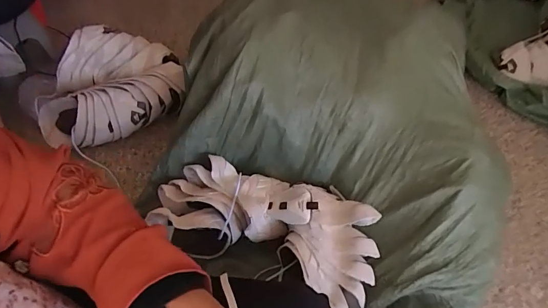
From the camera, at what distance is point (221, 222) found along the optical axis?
774 millimetres

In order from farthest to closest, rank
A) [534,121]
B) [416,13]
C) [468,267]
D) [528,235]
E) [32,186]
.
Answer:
1. [534,121]
2. [528,235]
3. [416,13]
4. [468,267]
5. [32,186]

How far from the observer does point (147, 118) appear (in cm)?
97.1

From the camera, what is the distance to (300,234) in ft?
2.48

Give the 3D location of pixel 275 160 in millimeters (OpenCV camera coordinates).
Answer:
(0, 14, 882)

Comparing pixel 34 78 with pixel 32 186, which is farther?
pixel 34 78

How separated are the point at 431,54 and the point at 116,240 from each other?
2.533 feet

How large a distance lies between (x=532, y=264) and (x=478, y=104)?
47.4cm

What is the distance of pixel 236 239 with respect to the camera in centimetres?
80.2

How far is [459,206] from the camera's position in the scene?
2.423 ft

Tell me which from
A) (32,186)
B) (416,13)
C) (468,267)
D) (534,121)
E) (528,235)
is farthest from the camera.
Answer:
(534,121)

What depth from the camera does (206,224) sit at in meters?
0.76

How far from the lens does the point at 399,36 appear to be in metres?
0.83

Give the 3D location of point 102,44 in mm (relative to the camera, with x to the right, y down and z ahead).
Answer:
(-477, -305, 1007)

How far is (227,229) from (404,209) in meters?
0.35

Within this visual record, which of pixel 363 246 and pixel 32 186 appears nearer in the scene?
pixel 32 186

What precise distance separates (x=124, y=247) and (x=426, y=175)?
0.66 meters

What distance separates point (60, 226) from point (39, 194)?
29 mm

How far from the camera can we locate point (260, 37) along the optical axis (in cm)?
76.3

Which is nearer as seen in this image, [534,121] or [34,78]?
[34,78]

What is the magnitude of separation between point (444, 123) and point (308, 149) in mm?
272

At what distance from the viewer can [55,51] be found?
1135mm

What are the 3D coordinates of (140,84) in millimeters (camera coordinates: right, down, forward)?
(-355, -184, 974)
